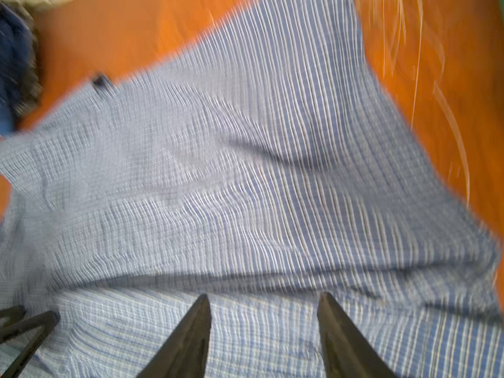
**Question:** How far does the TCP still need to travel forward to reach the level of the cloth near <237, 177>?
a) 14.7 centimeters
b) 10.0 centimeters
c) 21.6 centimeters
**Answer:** a)

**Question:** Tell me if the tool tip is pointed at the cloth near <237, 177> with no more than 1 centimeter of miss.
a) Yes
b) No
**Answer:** b)

